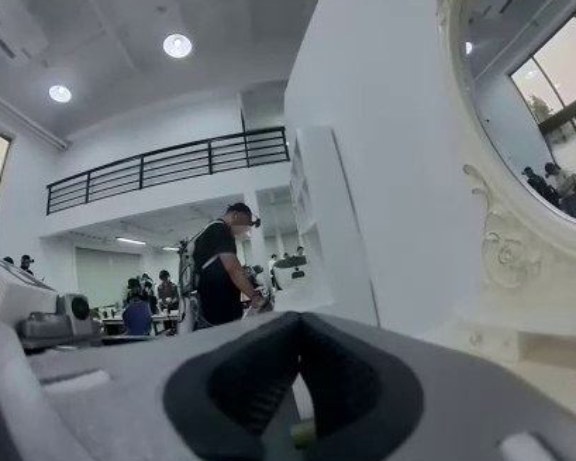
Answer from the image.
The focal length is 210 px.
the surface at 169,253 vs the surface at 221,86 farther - The surface at 169,253
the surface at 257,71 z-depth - 395cm
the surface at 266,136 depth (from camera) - 402cm
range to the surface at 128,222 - 414cm
